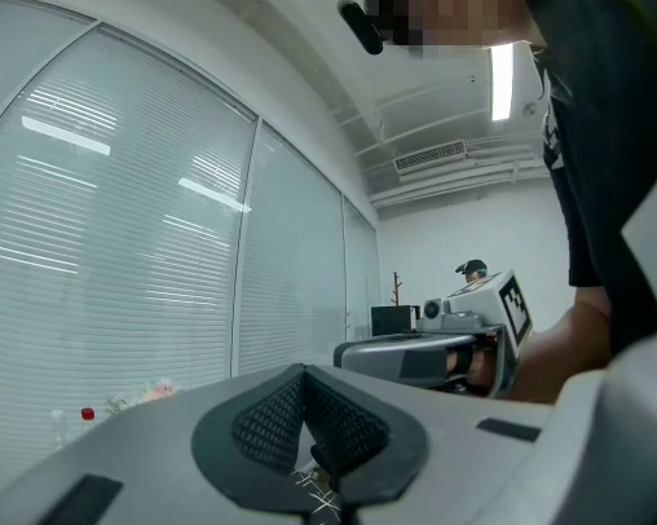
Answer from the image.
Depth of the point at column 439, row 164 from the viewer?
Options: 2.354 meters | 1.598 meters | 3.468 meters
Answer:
2.354 meters
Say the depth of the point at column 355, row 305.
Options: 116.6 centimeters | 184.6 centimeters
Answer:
184.6 centimeters
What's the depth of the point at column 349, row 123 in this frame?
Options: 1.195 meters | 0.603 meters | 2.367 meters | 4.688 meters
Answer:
2.367 meters
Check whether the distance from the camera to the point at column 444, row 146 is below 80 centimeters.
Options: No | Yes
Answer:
No
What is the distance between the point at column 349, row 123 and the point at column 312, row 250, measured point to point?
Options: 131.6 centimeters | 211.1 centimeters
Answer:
211.1 centimeters
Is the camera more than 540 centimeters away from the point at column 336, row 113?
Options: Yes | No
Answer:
No
